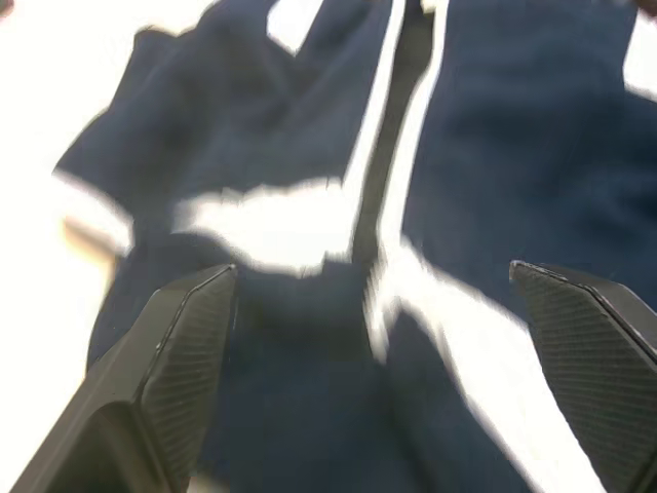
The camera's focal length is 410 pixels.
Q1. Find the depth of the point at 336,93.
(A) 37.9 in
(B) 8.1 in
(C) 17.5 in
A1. B

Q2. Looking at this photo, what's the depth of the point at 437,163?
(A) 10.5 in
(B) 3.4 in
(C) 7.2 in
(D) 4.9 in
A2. C

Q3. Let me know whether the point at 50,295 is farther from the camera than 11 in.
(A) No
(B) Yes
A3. A

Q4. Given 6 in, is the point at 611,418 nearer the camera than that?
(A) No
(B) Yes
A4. B

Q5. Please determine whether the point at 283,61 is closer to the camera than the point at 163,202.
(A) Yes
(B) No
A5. B

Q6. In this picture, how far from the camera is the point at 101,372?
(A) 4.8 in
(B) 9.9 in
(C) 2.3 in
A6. C

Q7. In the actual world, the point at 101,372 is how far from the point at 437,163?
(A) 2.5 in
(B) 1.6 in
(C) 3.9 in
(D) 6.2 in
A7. D

